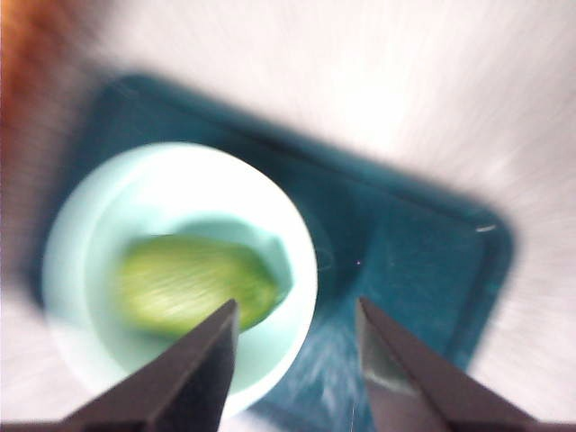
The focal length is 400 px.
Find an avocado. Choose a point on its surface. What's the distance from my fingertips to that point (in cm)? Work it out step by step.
Where the fingertips would meet: at (298, 312), depth ≈ 12.3 cm
Avocado: at (193, 285), depth ≈ 18.3 cm
Forward = object depth - fingertip depth = 18.3 - 12.3 = 6.0 cm
Right of the fingertips ≈ -4.6 cm
Down from the fingertips ≈ 0.2 cm
Straight-line distance = √(forward² + right² + down²) = √(6.0² + (-4.6)² + 0.2²) = 7.6 cm
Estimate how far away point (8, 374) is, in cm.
25.6
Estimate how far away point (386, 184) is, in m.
0.225
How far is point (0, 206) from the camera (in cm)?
26.1
